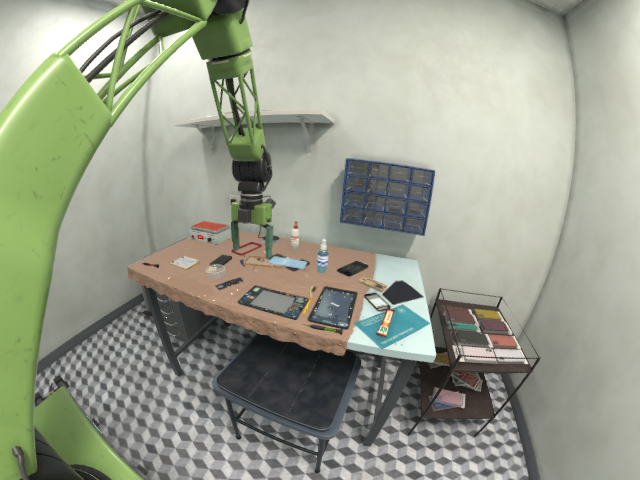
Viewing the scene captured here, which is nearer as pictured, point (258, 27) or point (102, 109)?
point (102, 109)

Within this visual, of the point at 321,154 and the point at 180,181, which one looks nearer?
the point at 321,154

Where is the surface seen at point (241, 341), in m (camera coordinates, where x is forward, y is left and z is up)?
(1.539, 0.551, -0.712)

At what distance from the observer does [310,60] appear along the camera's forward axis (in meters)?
1.054

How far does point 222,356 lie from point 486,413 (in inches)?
62.39

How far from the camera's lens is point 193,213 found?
156.3 centimetres

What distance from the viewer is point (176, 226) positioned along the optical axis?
165.4 cm

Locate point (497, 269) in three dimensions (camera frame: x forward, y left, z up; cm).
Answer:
(111.0, -100.4, -16.7)

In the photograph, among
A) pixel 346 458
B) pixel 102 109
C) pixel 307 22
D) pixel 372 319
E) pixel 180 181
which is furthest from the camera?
pixel 180 181

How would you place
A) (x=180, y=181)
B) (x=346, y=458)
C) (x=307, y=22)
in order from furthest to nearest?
1. (x=180, y=181)
2. (x=307, y=22)
3. (x=346, y=458)

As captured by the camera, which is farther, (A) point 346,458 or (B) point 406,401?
(B) point 406,401

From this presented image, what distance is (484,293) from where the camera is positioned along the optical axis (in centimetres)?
117.1

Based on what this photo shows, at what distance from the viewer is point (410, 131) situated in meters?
1.049

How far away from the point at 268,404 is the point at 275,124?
130.0cm

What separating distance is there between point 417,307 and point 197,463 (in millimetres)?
1200

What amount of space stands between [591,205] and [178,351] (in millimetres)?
2397

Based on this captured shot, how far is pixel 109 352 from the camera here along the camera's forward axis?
3.651 feet

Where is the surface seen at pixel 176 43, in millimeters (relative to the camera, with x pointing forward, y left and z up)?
(179, 166, 227)

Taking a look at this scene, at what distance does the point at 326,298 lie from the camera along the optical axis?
0.819 metres

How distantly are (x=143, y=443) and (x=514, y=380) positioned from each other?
218.2 centimetres

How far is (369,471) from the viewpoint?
731 mm

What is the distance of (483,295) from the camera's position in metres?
1.176

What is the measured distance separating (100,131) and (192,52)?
1.789 meters
